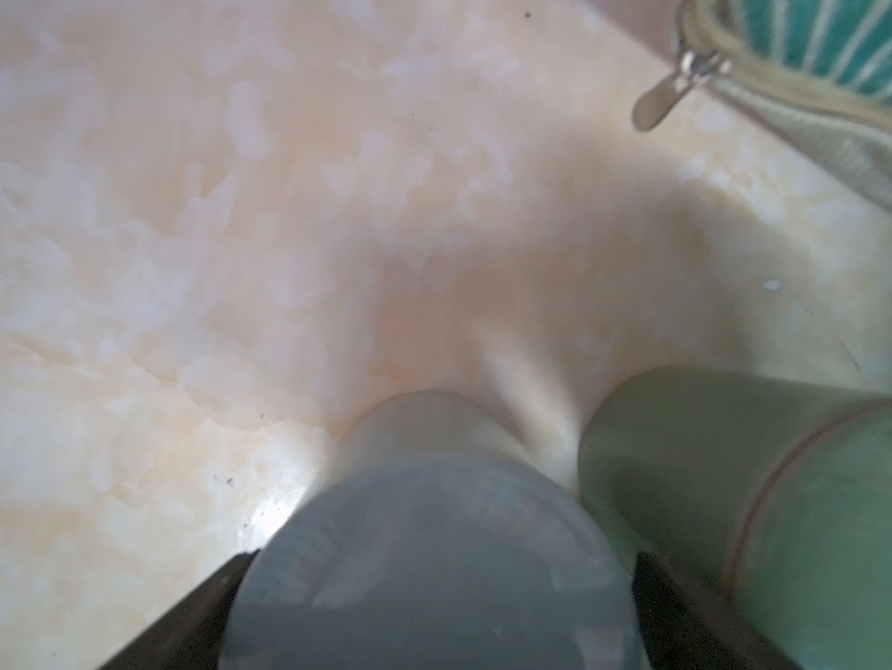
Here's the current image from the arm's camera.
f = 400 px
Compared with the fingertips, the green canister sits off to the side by 73 millimetres right.
